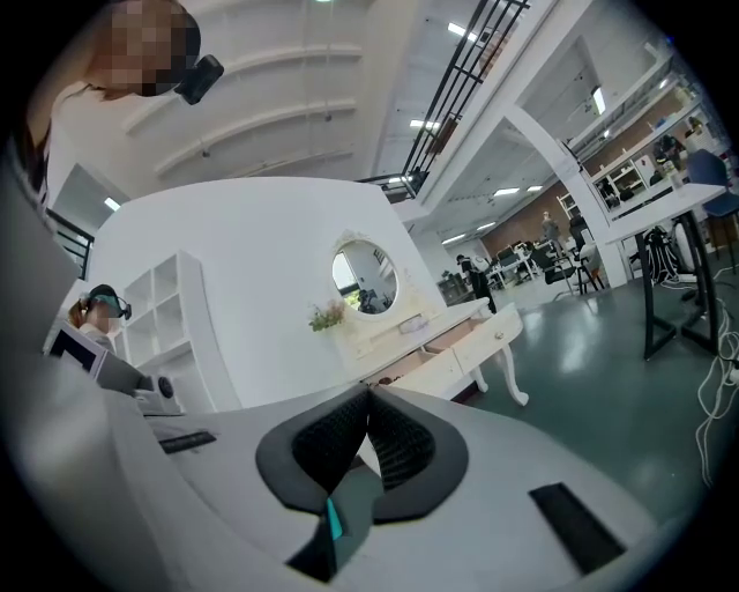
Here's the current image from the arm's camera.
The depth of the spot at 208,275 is 102.2 centimetres.
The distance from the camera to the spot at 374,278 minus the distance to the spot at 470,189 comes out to -197.5 centimetres.
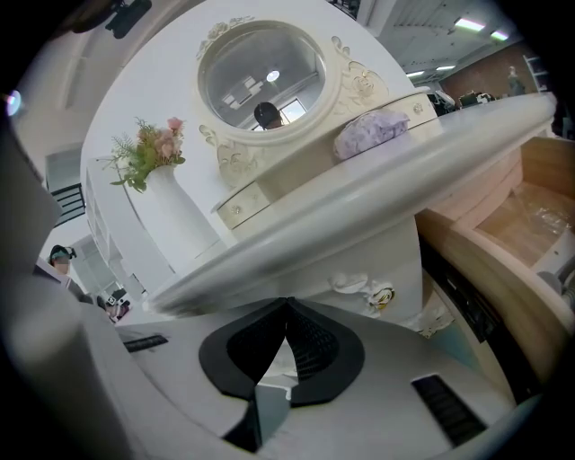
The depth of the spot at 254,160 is 42.1 centimetres.
